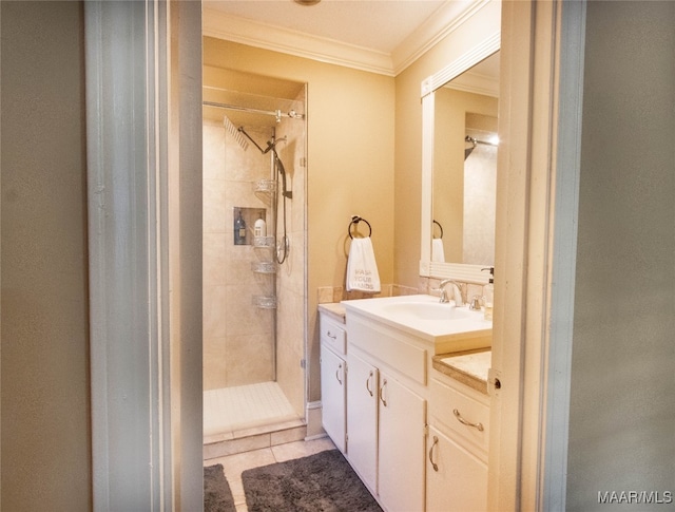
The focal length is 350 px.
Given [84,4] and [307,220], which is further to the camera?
[307,220]

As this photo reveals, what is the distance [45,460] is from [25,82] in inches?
18.7

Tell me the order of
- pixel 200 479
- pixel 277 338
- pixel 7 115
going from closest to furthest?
pixel 7 115 < pixel 200 479 < pixel 277 338

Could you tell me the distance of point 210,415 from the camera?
8.07 ft

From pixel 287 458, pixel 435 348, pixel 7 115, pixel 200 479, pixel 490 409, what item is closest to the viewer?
pixel 7 115

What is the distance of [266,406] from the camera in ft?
8.46

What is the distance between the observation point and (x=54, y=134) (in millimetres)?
440

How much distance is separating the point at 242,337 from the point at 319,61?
2181 millimetres

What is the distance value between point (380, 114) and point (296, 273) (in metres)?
1.23

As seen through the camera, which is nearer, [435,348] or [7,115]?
[7,115]

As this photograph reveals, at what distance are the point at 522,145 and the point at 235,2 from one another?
183 cm

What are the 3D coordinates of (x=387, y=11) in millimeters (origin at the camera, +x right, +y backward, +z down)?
(271, -1918, -1323)

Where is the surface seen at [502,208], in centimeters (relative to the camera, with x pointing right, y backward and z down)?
(38, -82, -11)

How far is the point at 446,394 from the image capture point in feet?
3.97

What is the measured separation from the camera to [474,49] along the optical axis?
1771 millimetres

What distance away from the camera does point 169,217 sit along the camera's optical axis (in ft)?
1.61

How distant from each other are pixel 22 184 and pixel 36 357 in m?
0.22

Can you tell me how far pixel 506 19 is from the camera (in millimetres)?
799

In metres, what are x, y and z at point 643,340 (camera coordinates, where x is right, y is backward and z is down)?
(0.78, -0.90, 0.21)

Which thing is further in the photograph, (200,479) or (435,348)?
(435,348)

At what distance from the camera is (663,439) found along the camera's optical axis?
95 centimetres

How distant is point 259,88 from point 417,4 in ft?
3.43

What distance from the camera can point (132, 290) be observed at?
465 millimetres
